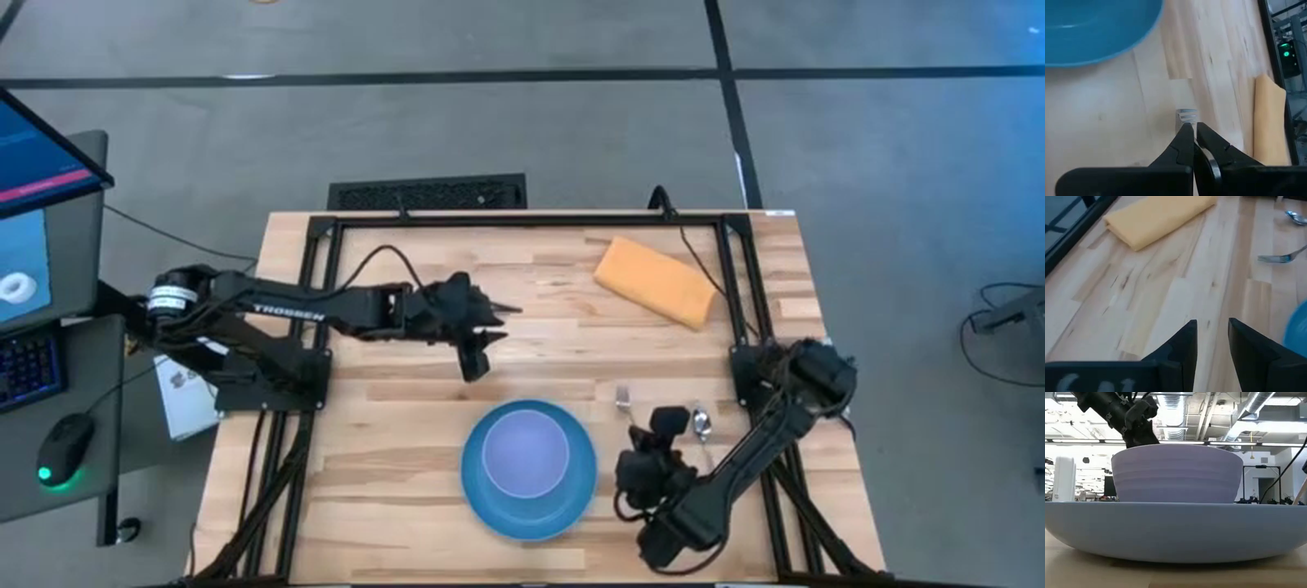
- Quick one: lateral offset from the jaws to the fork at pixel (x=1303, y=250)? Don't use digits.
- Right twenty-one centimetres
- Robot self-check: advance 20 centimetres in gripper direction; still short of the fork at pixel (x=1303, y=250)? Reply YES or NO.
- YES
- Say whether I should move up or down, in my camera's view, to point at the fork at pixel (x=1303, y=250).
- Up
